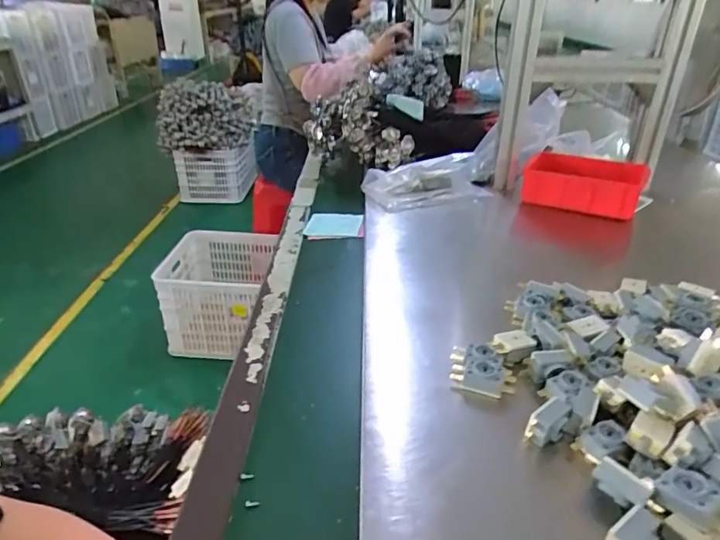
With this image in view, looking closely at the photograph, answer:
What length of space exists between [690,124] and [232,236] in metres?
1.789

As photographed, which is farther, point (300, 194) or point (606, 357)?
point (300, 194)

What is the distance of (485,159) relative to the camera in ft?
3.418

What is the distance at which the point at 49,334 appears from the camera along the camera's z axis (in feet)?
5.895

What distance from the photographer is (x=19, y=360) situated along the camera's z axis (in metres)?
1.758

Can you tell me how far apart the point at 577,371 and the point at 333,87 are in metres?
1.472

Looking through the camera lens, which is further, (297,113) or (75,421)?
(297,113)

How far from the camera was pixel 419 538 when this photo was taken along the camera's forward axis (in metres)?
0.353

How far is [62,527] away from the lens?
11.75 inches

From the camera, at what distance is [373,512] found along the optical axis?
367 millimetres

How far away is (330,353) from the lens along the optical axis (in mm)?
556

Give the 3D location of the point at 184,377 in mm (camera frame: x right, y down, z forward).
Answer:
(-644, 394, 1846)

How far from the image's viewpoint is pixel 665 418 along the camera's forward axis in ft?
1.365

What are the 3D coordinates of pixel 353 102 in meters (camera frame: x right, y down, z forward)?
(-0.014, -0.346, 1.036)

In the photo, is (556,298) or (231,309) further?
(231,309)

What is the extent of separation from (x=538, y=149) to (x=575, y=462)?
2.574 ft

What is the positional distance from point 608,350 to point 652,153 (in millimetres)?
645

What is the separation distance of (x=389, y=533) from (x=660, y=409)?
24.5 centimetres

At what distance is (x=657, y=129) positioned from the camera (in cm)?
95.6

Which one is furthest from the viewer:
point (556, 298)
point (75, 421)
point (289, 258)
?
point (75, 421)

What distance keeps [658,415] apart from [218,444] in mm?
412

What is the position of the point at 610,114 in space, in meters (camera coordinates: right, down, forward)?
(0.478, -0.298, 0.958)

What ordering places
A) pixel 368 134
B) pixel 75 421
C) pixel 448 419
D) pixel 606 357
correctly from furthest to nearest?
pixel 368 134, pixel 75 421, pixel 606 357, pixel 448 419
